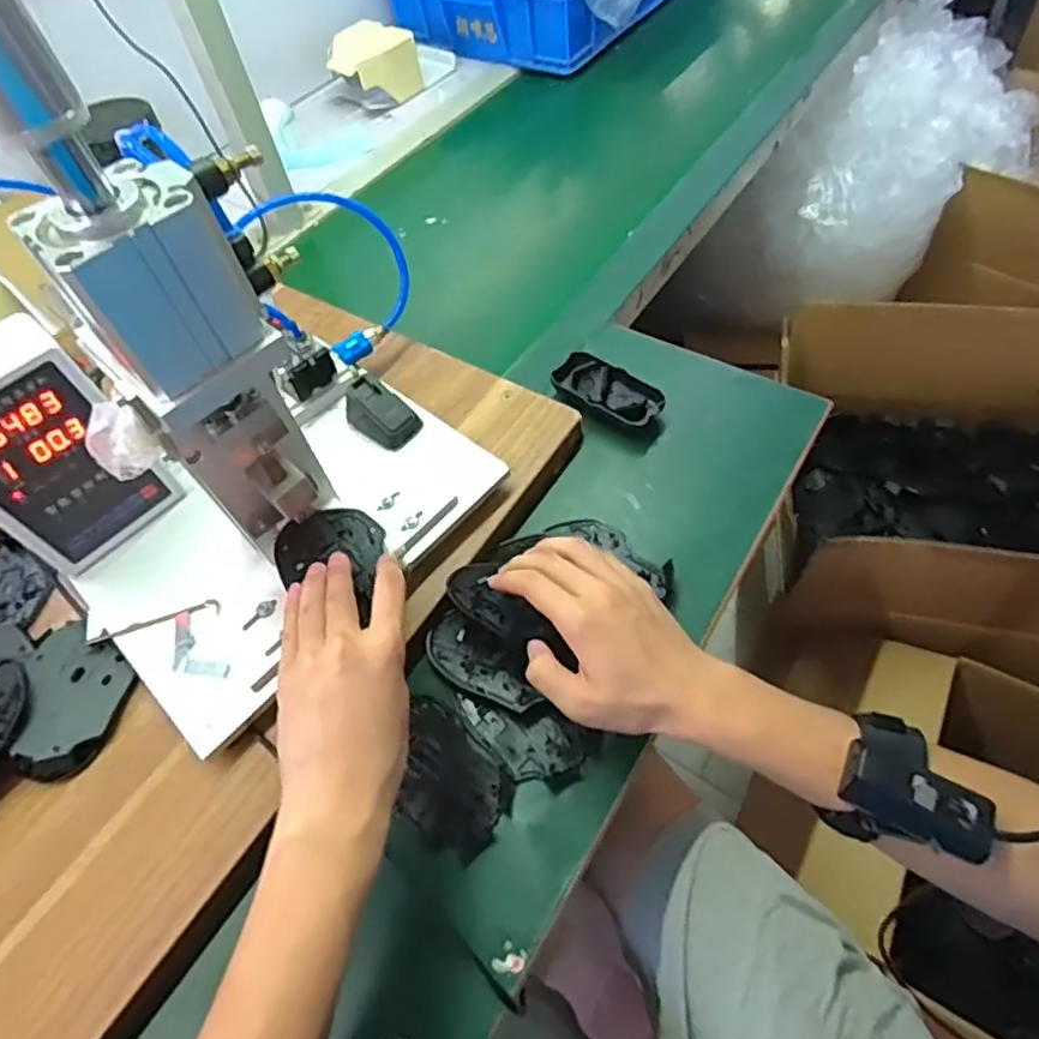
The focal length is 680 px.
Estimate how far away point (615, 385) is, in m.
0.647
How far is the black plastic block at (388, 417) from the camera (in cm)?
59.7
